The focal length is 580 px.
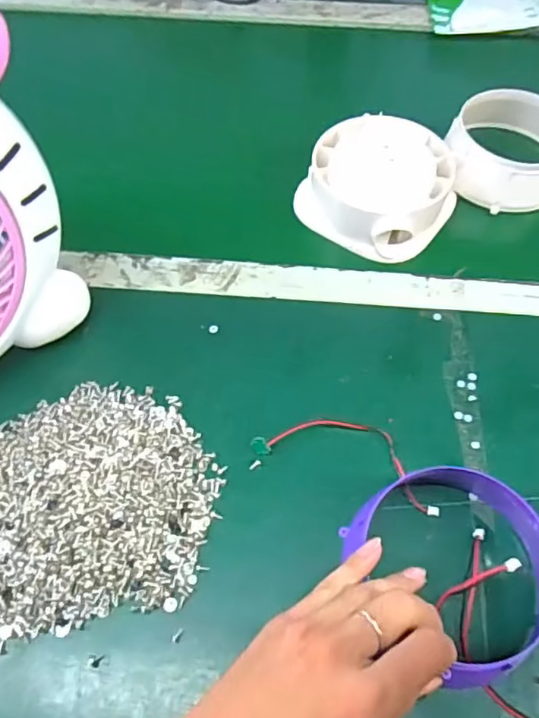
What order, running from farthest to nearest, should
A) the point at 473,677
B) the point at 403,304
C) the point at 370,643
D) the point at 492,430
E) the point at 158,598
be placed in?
the point at 403,304
the point at 492,430
the point at 158,598
the point at 473,677
the point at 370,643

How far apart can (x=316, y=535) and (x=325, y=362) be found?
13.7cm

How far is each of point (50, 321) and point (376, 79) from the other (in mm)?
592

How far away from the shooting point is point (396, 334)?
1.560 feet

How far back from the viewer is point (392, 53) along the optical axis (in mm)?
763

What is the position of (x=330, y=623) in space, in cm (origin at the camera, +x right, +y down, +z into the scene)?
(2.9, 12.5, 27.3)

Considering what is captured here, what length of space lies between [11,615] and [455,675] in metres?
0.266

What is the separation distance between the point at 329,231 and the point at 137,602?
35.4 centimetres

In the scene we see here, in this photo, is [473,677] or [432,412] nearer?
[473,677]

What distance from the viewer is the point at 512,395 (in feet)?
1.479

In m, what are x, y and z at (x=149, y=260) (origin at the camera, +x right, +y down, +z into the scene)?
(-0.108, -0.088, 0.517)

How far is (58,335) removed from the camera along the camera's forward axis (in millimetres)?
462

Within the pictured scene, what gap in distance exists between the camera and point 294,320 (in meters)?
0.483

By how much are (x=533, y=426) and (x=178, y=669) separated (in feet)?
1.001

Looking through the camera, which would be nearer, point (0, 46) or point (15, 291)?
point (0, 46)

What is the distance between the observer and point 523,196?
54.4 centimetres

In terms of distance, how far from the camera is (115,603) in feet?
1.200

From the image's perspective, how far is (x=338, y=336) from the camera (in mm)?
474

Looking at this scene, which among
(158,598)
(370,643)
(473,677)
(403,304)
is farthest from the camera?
(403,304)

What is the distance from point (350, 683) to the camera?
9.73 inches

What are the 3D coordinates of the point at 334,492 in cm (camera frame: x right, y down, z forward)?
(4.6, 9.5, 41.0)

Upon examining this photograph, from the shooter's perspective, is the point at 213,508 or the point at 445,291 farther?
the point at 445,291

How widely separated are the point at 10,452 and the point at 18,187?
18.4 cm
